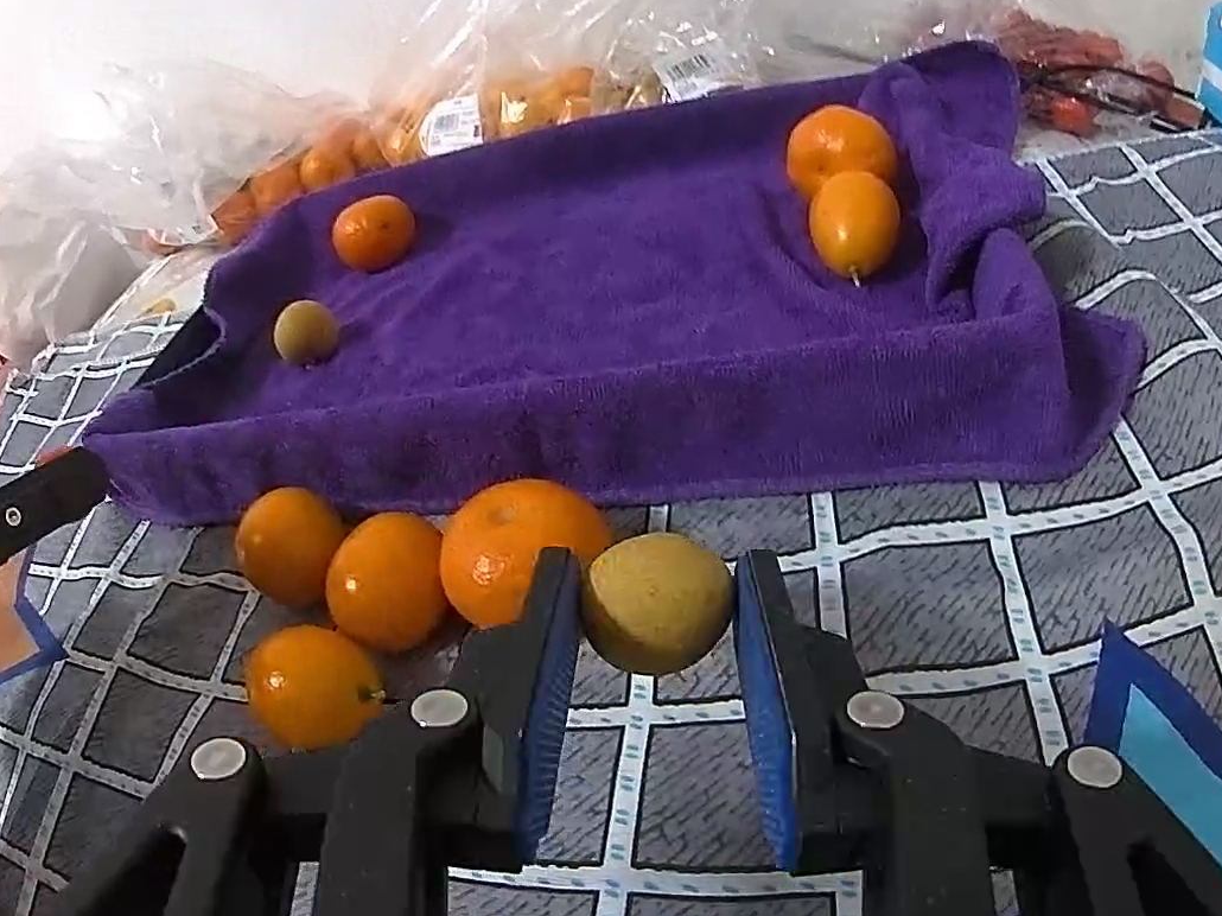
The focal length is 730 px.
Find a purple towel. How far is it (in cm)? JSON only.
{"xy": [644, 339], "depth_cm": 23.9}
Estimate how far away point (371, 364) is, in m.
0.270
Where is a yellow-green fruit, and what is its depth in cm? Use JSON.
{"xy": [659, 600], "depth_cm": 10.4}
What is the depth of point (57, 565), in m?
0.222
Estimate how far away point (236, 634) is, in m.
0.183
